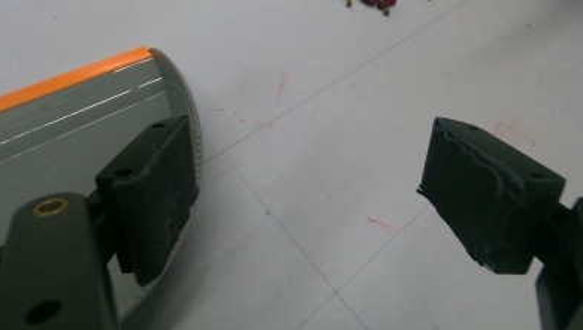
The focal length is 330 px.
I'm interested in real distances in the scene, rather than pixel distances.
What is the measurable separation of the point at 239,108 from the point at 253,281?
98 millimetres

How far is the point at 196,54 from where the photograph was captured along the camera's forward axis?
20.5cm

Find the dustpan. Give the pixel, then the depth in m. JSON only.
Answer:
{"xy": [63, 129], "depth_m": 0.171}

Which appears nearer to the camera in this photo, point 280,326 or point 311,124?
point 280,326

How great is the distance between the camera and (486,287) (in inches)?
6.12

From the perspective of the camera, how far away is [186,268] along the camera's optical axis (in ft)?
0.479

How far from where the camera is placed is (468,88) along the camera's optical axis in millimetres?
215

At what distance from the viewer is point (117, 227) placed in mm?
76

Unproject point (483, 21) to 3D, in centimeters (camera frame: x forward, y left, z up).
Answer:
(25.0, -14.8, 11.1)

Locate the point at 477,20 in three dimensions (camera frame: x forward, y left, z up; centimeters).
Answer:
(25.0, -14.4, 11.2)

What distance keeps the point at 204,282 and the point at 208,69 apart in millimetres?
127

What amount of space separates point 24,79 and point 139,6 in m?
0.085

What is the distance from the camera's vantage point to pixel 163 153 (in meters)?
0.085

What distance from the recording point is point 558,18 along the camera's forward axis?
26.2cm

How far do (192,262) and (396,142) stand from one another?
0.421ft

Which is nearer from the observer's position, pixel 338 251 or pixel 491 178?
pixel 491 178

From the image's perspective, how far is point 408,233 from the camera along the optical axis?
0.540ft

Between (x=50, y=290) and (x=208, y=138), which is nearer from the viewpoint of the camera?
(x=50, y=290)
